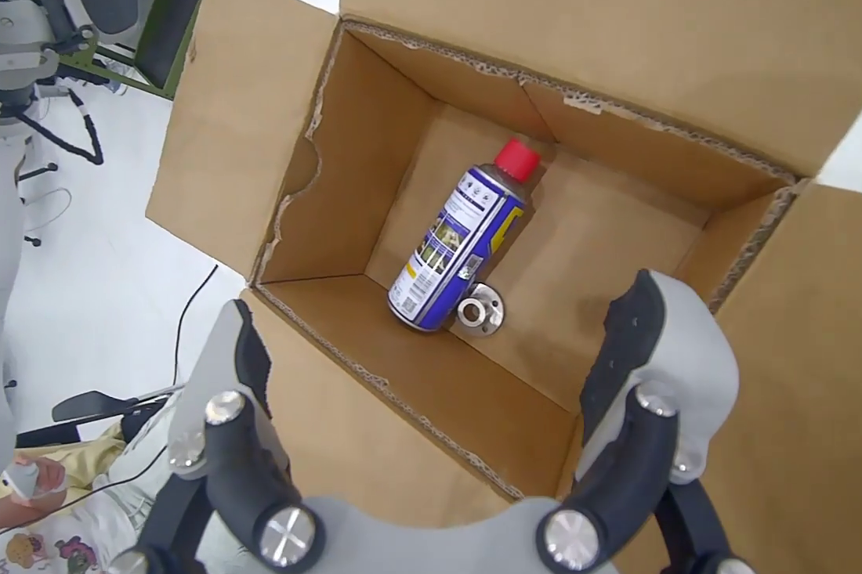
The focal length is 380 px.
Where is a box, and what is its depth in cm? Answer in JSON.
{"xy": [682, 46], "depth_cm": 15.7}
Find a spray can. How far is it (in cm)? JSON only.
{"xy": [474, 222], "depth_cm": 32.6}
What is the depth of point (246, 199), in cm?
31.5
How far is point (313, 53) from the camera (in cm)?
27.3
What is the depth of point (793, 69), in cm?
13.7
